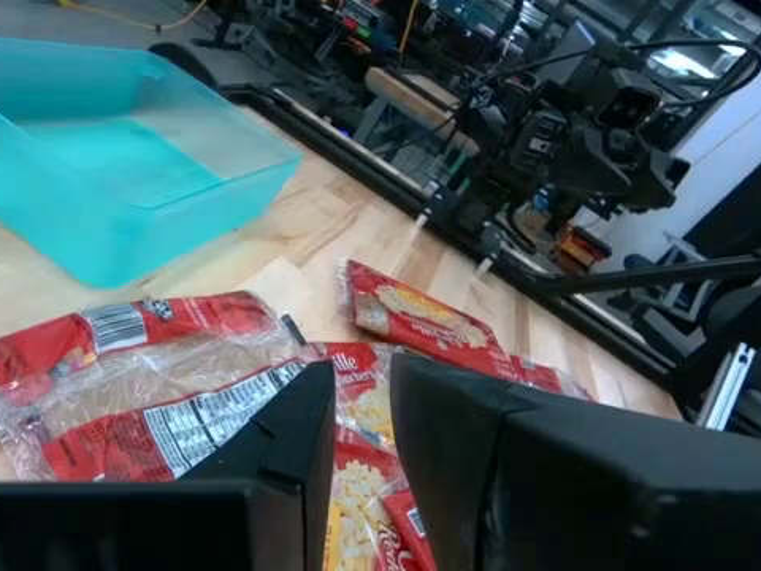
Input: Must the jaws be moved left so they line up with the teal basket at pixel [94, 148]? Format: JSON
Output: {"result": true}
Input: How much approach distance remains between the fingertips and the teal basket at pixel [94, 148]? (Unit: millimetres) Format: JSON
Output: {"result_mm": 361}
